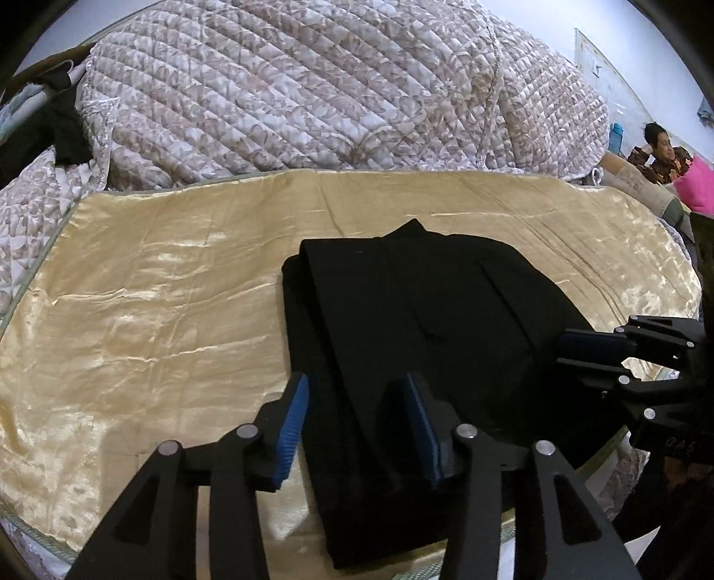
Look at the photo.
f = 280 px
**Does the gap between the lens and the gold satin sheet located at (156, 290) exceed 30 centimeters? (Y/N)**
N

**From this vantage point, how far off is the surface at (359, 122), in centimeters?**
about 39.4 centimeters

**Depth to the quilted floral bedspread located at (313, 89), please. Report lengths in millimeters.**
about 359 millimeters

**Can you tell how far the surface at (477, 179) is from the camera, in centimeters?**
about 42.1 centimeters

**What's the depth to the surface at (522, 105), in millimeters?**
about 402 millimeters

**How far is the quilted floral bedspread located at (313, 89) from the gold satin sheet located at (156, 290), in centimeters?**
about 40.4 centimeters

